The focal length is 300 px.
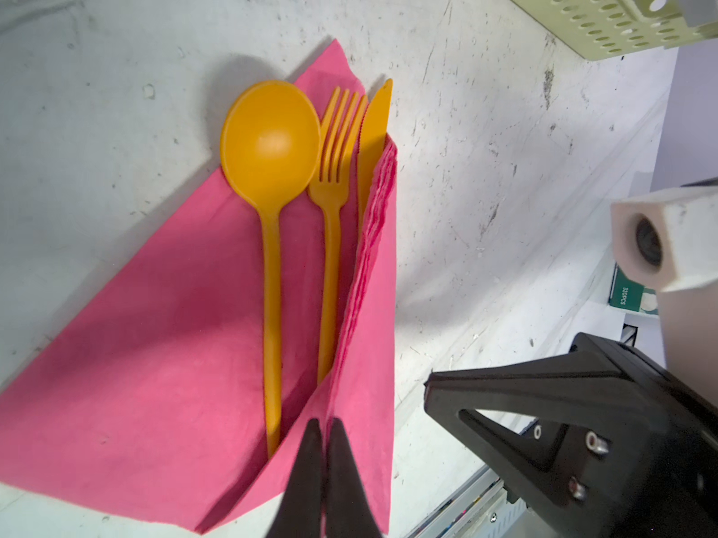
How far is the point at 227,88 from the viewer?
11.2cm

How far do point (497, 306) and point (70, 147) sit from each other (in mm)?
290

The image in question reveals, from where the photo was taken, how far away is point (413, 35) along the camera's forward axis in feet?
0.54

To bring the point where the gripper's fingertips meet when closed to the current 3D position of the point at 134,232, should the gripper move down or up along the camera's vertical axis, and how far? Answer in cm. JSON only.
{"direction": "up", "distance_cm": 6.2}

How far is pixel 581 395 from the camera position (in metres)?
0.13

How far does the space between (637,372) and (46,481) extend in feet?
0.77

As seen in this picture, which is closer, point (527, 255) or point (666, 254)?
point (666, 254)

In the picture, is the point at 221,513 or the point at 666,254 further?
the point at 221,513

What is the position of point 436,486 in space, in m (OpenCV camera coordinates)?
(0.064, 0.174, 0.269)

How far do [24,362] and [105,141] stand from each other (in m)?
0.07

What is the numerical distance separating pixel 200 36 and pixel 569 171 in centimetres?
32.9

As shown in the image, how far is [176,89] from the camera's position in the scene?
10.1 cm

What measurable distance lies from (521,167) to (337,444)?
251 mm

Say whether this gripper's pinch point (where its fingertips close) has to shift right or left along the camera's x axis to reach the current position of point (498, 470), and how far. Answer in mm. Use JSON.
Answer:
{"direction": "right", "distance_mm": 74}

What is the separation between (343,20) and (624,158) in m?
0.41

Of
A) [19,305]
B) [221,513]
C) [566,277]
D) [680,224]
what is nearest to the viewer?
[19,305]

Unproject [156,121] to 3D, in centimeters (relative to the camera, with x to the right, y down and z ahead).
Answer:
(-7.2, -4.9, 9.9)

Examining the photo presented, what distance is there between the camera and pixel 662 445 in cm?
11.8

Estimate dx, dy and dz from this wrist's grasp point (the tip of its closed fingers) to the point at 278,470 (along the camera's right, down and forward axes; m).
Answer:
(-0.031, 0.047, 0.058)

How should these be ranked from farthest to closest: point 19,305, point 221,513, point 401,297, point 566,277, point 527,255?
point 566,277 → point 527,255 → point 401,297 → point 221,513 → point 19,305

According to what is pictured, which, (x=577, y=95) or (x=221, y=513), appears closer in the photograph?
(x=221, y=513)

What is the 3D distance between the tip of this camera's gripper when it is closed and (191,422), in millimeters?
69

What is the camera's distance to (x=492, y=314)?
27.1 cm

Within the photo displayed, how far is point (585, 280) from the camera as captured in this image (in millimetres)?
394

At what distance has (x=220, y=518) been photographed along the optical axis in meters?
0.14

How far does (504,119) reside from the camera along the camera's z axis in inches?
9.03

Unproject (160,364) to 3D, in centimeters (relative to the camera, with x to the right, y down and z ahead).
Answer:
(-7.8, 3.5, 11.2)
